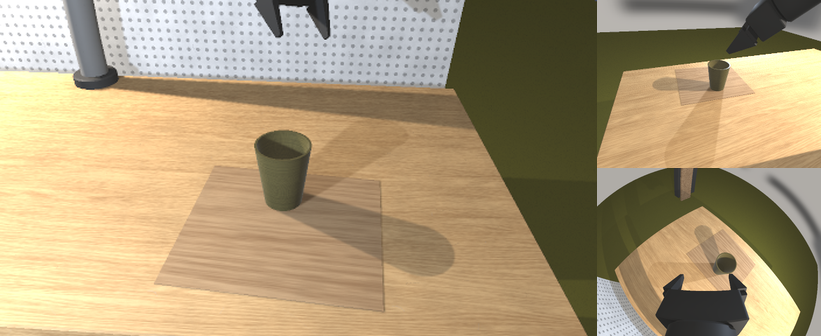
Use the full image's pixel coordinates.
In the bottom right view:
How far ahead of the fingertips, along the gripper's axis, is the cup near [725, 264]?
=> Approx. 19.8 centimetres
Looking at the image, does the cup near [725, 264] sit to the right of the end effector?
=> Yep
